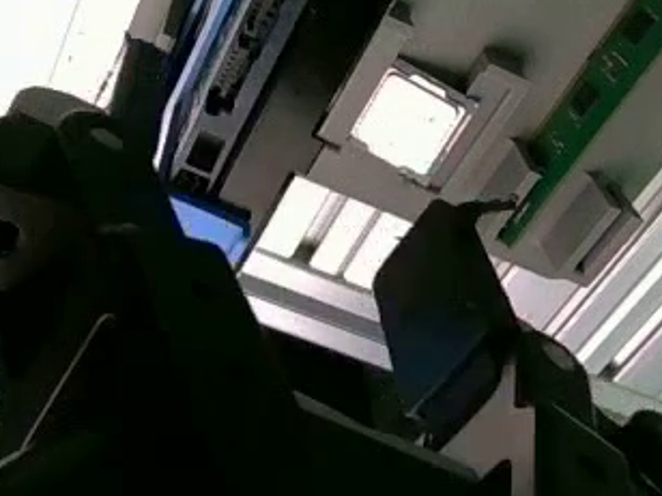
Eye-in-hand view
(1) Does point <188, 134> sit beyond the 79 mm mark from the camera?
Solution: yes
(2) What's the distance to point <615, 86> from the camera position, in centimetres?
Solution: It's roughly 29.9 cm from the lens.
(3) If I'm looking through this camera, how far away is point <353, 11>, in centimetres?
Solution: It's roughly 14.9 cm from the lens.
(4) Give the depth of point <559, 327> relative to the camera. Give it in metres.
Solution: Somewhere near 0.398 m.
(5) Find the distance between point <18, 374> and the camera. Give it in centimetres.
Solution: Depth: 10.1 cm.
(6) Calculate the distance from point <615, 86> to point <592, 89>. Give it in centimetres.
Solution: It's about 1.2 cm.
